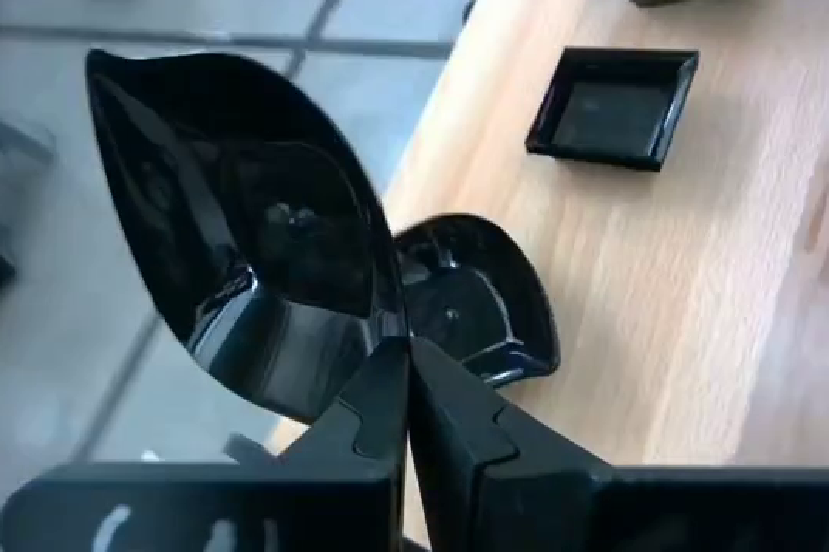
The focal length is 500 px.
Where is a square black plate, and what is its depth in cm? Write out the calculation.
Position in the image: (616, 96)
Edges: (547, 92), (680, 112)
Size in the image = sqrt((680 - 547)^2 + (112 - 92)^2) = 134 px
Real size ≈ 6.2 cm
Distance = focal length * real size / size in the image = 500 * 6.2 / 134 = 23.1 cm
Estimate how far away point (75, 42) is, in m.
2.843
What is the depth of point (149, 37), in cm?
246.0
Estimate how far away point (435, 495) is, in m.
0.080
